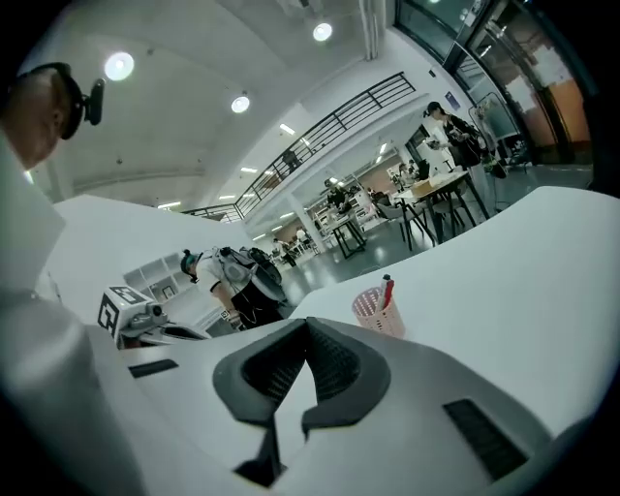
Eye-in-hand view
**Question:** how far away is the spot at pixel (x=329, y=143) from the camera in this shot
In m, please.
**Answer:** 3.75 m

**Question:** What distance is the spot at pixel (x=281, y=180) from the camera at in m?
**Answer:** 4.86 m

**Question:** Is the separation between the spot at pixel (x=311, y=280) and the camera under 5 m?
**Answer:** yes

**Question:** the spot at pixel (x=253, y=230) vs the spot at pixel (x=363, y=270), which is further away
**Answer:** the spot at pixel (x=253, y=230)

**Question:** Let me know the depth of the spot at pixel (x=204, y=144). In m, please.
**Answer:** 4.04 m

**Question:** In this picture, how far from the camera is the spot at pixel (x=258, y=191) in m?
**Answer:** 5.34 m

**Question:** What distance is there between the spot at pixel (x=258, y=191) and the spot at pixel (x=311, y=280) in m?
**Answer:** 4.11 m

